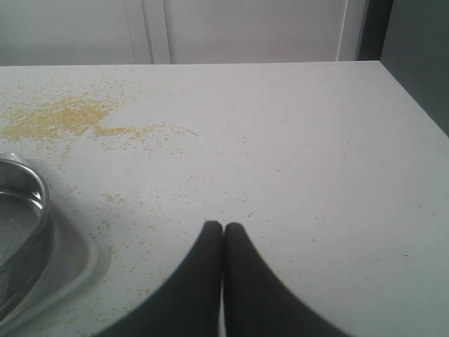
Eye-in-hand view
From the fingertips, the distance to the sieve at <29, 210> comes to 31.4 centimeters.
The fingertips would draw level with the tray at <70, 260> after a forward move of 16.2 centimeters.
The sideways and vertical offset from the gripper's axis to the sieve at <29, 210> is 19.8 centimeters to the left and 10.9 centimeters down.
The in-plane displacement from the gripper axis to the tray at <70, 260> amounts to 13.6 centimeters to the left and 12.8 centimeters down.
